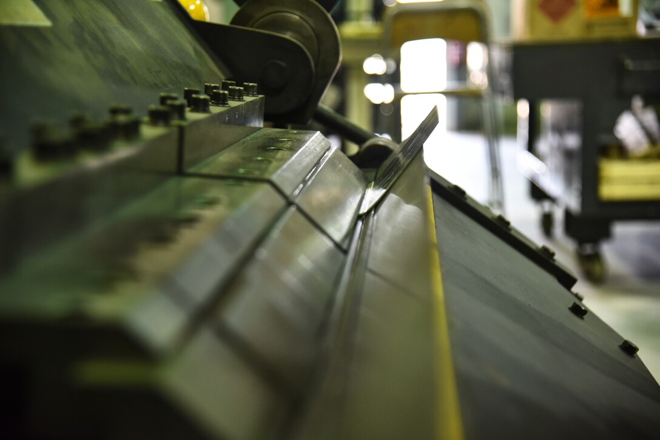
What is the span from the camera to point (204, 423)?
350 mm

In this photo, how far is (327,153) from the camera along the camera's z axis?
96 centimetres

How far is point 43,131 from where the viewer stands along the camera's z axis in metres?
0.46

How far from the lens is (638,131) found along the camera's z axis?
10.4 ft

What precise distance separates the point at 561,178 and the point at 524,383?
2714 mm

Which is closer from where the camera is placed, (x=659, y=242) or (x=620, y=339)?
(x=620, y=339)

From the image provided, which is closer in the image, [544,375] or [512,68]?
[544,375]

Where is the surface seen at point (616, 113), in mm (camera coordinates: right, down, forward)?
(1124, -420, 2760)

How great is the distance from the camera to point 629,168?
109 inches

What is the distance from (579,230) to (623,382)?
2.05m

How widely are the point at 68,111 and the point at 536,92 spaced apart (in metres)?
2.52

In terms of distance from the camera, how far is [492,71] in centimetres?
347

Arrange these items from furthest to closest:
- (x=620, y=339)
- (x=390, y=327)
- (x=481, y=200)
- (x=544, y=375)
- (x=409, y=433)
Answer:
1. (x=481, y=200)
2. (x=620, y=339)
3. (x=544, y=375)
4. (x=390, y=327)
5. (x=409, y=433)

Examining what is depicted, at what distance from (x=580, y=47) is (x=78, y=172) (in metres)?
2.68

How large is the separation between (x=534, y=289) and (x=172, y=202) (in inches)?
25.4

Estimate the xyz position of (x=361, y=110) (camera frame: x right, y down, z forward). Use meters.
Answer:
(0.23, -0.78, 4.98)

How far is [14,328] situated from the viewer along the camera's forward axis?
0.34 metres

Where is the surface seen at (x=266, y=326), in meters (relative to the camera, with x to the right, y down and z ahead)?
(-0.04, 0.07, 0.47)

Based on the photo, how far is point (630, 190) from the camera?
2.77 meters

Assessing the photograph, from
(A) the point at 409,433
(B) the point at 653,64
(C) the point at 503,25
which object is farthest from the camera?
(C) the point at 503,25

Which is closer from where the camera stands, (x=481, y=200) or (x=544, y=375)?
(x=544, y=375)

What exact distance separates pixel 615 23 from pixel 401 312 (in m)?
2.60

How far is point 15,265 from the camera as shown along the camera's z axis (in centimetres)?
39
